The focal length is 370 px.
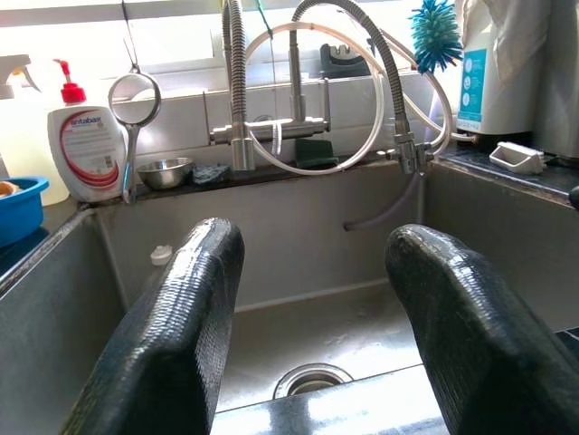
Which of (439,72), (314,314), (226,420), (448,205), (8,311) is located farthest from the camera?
(314,314)

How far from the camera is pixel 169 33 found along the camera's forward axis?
1.981 ft

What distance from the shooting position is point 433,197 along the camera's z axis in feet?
1.936

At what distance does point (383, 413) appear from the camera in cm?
15.0

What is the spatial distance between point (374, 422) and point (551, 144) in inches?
19.17

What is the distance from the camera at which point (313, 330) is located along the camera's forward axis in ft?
1.899

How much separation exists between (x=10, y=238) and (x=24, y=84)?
0.786 ft

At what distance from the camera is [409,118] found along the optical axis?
0.583 meters

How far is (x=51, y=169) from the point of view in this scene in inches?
20.33

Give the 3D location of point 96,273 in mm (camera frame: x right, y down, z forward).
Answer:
(-268, 78, 493)

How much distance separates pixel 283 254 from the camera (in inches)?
24.21

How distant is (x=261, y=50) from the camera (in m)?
0.553

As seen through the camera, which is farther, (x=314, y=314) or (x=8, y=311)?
(x=314, y=314)

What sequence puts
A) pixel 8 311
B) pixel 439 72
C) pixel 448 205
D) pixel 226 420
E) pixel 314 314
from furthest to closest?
pixel 314 314 → pixel 448 205 → pixel 439 72 → pixel 8 311 → pixel 226 420

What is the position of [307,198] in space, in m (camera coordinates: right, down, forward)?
(0.025, -0.028, 0.592)

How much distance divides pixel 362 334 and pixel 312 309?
0.103m

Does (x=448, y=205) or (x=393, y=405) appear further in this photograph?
(x=448, y=205)

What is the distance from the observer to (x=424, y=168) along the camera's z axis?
48.7cm

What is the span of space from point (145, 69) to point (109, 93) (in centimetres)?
11.4

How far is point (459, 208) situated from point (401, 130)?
160 millimetres

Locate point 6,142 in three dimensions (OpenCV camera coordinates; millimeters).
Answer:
(-397, -102, 502)

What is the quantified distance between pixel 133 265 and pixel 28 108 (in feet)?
0.864

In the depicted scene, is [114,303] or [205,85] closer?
[114,303]
